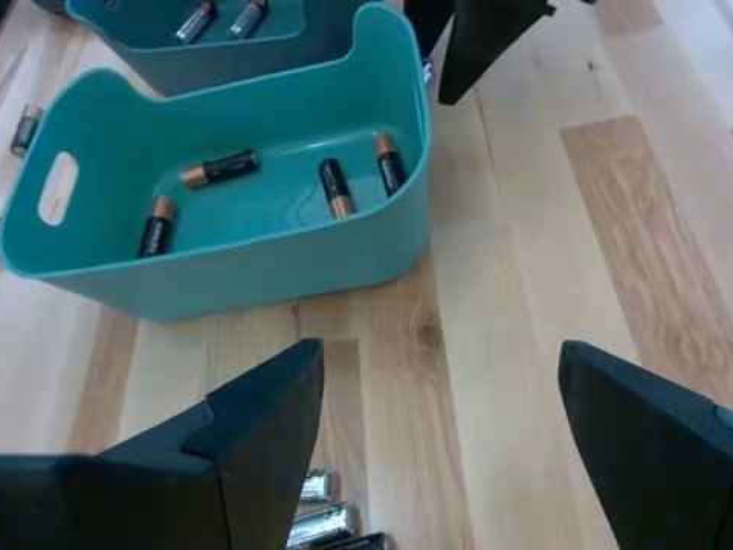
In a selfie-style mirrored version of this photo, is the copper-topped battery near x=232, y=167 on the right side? Yes
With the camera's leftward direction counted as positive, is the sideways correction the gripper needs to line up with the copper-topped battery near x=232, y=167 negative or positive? Positive
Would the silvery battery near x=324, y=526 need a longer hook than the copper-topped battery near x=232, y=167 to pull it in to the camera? No
